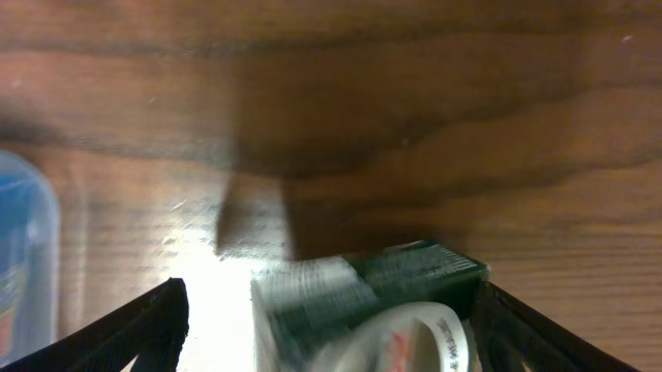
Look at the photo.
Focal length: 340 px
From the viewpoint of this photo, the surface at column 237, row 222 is 11 centimeters away.
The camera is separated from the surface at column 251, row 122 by 10 centimeters.
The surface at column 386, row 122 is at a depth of 10 centimeters.
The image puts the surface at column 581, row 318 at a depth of 12 centimeters.
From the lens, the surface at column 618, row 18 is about 10 centimeters away.
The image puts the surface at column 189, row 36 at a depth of 9 centimeters.
